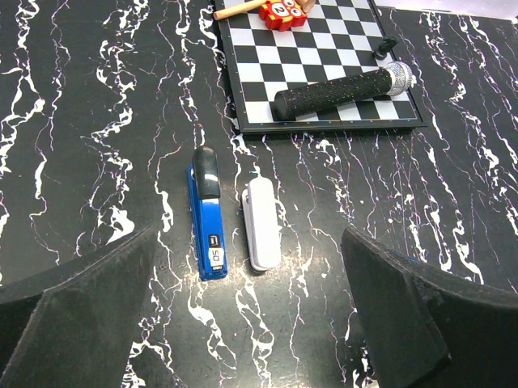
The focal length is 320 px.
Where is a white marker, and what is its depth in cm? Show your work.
Position in the image: (261, 222)
Endpoints: (255, 178), (268, 270)
Apparent size = √((268 - 255)² + (270 - 178)²) = 93 px
True size ≈ 10.7 cm
Distance = focal length · true size / apparent size = 320 · 10.7 / 93 = 36.8 cm
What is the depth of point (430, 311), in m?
0.07
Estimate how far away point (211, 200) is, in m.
0.36
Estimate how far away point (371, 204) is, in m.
0.46
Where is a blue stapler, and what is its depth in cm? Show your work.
Position in the image: (207, 218)
Endpoints: (199, 147), (213, 279)
Apparent size = √((213 - 199)² + (279 - 147)²) = 133 px
True size ≈ 15.4 cm
Distance = focal length · true size / apparent size = 320 · 15.4 / 133 = 37.1 cm
